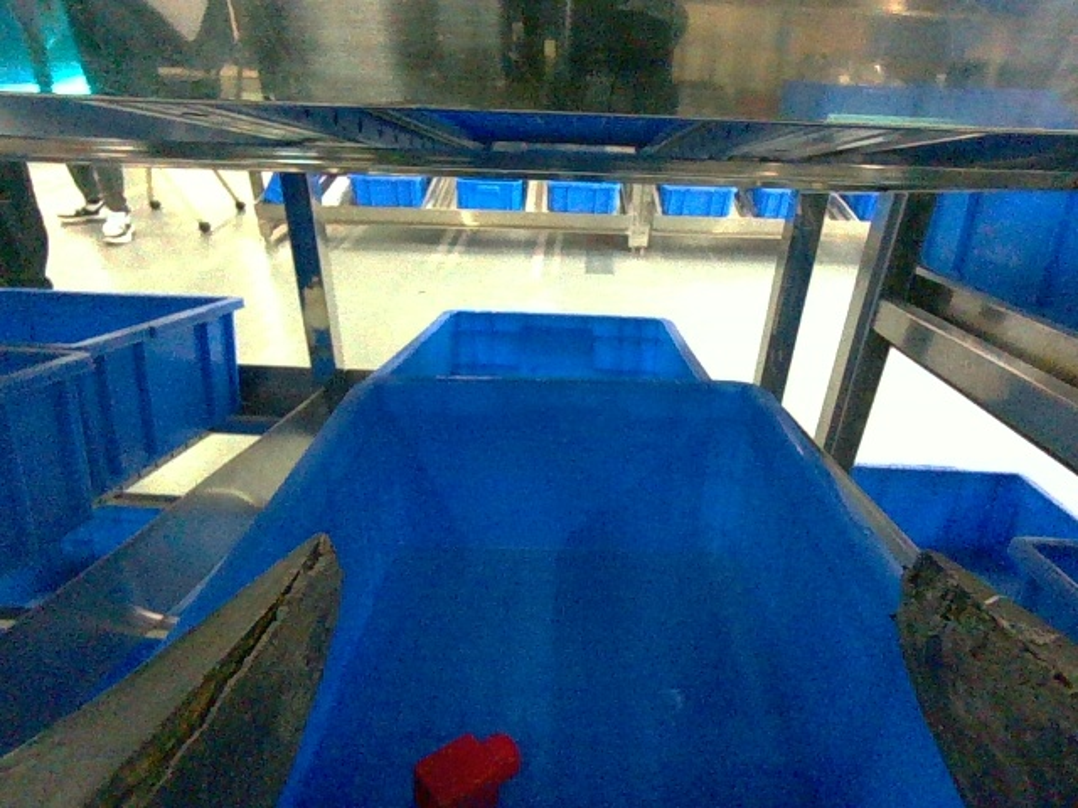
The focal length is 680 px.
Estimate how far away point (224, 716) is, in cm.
7.3
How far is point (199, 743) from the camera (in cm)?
6.9
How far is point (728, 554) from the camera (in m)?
0.583
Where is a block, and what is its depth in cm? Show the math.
Position in the image: (467, 770)
Edges: (415, 770), (517, 770)
Apparent span = 517 − 415 = 102 px
Actual span ≈ 6.0 cm
Depth = focal length × actual span ÷ apparent span = 680 × 6.0 ÷ 102 = 40.0 cm
